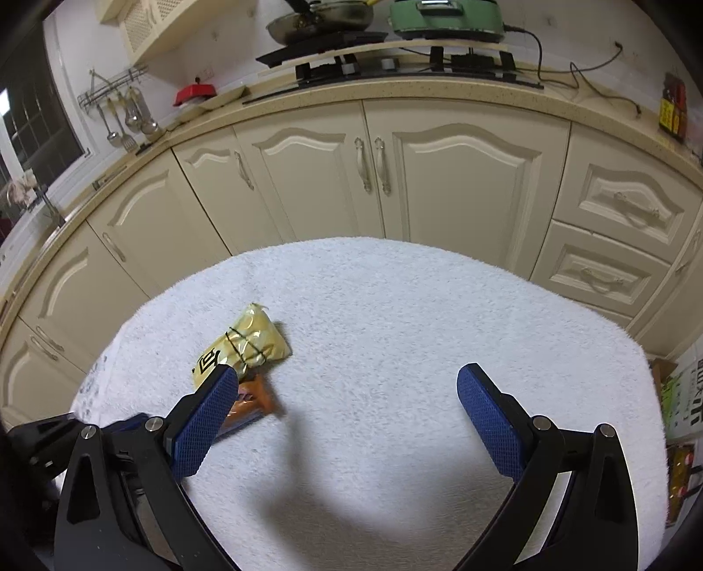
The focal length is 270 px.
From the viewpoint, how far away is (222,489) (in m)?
0.108

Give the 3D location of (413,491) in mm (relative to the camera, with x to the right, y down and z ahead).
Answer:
(31, 93, 96)

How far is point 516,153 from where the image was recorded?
36.3 cm

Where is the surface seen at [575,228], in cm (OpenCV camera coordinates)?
(46.9, -12.2, 39.4)

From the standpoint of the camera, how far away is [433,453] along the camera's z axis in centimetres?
10.6

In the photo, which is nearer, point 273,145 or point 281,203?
point 273,145

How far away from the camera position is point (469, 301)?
156 millimetres

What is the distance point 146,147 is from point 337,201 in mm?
1078

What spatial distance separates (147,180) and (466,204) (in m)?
1.012

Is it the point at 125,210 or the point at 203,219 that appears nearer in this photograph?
the point at 125,210

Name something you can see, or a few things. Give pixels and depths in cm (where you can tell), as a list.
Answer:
- yellow wrapper [244, 344]: 14.9 cm
- green cooker [443, 17]
- pan [320, 21]

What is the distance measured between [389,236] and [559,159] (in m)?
0.452

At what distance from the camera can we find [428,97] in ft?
1.206

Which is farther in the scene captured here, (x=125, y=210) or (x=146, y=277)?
(x=146, y=277)

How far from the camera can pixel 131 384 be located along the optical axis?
6.51 inches

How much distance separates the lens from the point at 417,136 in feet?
1.435

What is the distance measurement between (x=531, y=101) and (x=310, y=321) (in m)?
0.462

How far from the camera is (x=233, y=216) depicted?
927 mm
